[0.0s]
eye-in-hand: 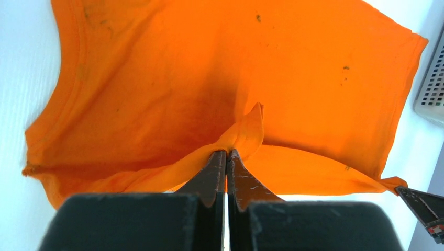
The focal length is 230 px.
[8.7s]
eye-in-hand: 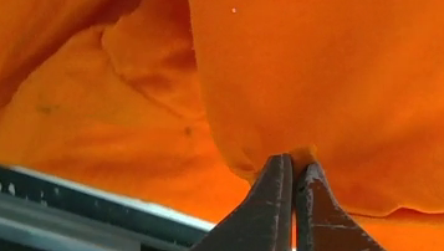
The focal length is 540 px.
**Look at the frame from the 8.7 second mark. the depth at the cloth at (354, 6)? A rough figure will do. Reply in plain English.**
In camera coordinates, the cloth at (354, 6) has a depth of 218 mm.

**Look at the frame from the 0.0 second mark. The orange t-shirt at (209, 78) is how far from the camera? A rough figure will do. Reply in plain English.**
The camera sees the orange t-shirt at (209, 78) at a depth of 288 mm.

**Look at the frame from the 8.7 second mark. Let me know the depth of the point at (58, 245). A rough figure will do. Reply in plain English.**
The distance between the camera and the point at (58, 245) comes out to 266 mm.

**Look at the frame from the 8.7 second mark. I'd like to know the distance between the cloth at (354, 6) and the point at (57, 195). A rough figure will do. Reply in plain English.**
The distance of the cloth at (354, 6) from the point at (57, 195) is about 160 mm.

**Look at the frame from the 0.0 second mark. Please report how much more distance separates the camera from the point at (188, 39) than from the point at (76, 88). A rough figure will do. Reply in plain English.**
The difference in camera distance, the point at (188, 39) minus the point at (76, 88), is 39 mm.

